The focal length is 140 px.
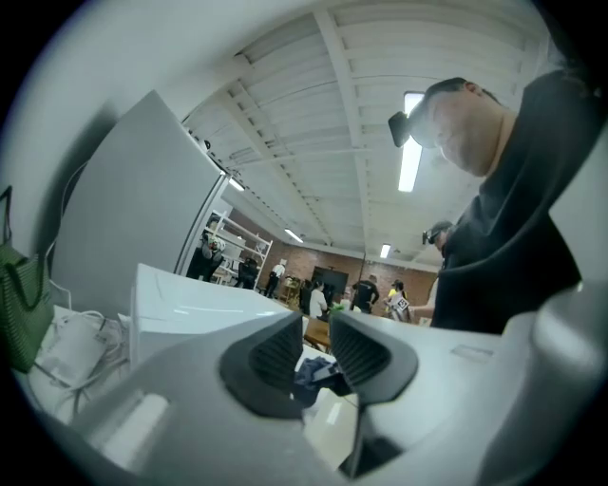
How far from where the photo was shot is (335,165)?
2134mm

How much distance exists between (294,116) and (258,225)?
10.497 feet

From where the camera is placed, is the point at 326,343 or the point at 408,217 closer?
the point at 326,343

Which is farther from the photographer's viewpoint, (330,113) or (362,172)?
(362,172)

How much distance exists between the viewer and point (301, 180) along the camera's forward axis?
2763 millimetres

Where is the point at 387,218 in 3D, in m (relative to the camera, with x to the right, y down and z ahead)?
(1.781, -0.527, 3.035)

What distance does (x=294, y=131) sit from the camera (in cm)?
171.1

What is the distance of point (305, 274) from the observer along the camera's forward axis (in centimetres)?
442.1

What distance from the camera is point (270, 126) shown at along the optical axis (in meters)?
1.704

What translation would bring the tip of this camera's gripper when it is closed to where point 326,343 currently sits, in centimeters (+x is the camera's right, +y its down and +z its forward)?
(11.5, 68.1, 79.7)

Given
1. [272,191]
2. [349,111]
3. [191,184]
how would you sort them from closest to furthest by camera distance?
[191,184], [349,111], [272,191]

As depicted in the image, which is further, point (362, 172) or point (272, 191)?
point (272, 191)

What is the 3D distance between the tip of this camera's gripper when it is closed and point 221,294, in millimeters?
402

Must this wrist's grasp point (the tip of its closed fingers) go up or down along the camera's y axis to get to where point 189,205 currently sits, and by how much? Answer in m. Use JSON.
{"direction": "up", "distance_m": 0.212}

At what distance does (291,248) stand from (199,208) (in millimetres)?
4140

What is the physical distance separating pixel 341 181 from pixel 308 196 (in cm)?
99.4

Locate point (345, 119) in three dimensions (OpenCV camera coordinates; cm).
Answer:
(42.3, -144.7, 136.0)

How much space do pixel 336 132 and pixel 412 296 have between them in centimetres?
478.7

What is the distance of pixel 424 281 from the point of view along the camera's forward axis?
3810mm

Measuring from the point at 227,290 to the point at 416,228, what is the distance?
377.4 centimetres

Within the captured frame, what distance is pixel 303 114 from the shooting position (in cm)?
143.2

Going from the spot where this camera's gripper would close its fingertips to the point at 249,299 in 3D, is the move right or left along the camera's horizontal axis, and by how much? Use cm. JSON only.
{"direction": "left", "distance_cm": 21.6}

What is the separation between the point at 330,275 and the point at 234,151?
4021 mm

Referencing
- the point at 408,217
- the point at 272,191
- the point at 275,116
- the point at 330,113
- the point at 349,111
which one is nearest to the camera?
the point at 349,111

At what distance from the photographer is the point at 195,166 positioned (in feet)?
1.597

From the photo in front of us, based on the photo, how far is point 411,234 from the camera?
3.255 m

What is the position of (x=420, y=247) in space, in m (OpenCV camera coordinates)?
(3.327, 0.166, 3.681)
